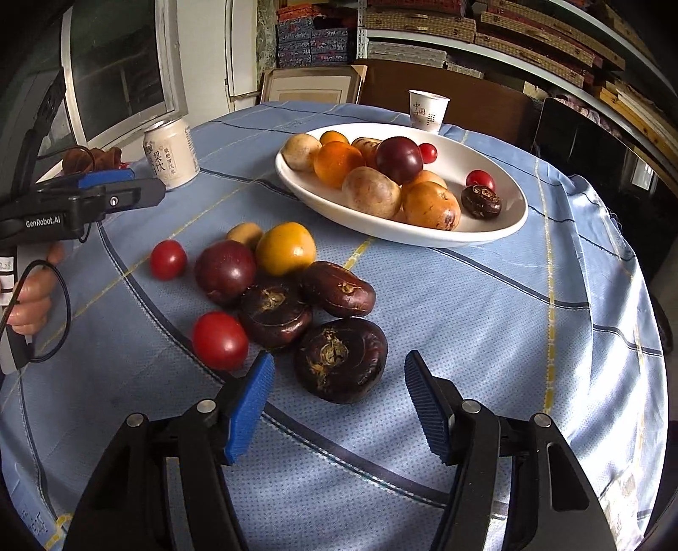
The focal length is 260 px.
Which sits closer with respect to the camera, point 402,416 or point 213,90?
point 402,416

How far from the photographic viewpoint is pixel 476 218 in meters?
0.213

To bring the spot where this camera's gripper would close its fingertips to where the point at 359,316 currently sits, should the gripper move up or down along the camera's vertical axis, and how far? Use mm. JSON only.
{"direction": "up", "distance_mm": 22}

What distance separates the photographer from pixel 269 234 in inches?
5.97

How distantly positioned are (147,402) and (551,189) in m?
0.561

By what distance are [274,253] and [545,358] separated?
18.5 centimetres

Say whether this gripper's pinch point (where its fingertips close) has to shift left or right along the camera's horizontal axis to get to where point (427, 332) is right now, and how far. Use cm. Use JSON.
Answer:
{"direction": "right", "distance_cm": 5.0}

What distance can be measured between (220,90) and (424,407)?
5.476 ft

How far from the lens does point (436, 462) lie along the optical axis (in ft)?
0.327

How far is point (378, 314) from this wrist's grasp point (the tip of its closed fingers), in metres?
0.041

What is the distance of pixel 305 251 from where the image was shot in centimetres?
15.1

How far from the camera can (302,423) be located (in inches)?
4.46

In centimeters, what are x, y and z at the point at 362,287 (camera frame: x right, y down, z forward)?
(1.1, -0.1, 13.1)

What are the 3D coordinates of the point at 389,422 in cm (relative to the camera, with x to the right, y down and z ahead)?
(2.4, 6.6, 11.5)

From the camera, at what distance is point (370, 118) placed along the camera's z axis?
1.494 ft

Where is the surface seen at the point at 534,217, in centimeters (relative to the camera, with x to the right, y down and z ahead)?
(23.4, -8.6, 24.2)

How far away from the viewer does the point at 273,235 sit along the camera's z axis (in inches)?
5.90

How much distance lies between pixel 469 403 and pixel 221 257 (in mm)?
140

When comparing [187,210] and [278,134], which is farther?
[278,134]

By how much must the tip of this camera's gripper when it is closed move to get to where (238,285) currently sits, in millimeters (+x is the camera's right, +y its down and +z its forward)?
(-58, -39, 10)

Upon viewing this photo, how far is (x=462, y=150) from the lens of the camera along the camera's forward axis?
281mm

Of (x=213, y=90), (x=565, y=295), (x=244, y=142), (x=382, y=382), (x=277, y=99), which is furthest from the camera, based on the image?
(x=277, y=99)

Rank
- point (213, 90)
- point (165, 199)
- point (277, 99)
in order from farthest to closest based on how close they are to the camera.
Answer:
point (277, 99) → point (213, 90) → point (165, 199)

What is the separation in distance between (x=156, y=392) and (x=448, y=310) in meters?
0.187

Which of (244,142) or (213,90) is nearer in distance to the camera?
(244,142)

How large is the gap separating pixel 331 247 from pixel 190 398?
139 millimetres

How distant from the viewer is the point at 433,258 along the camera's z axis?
188mm
